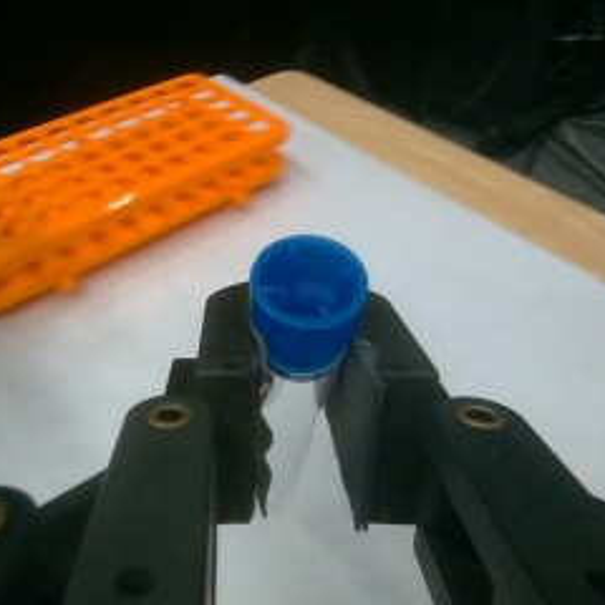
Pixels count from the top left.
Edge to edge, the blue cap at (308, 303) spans 1.6 centimetres.
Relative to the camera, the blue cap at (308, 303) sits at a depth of 8.4 centimetres.
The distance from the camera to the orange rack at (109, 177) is 34.9 centimetres.
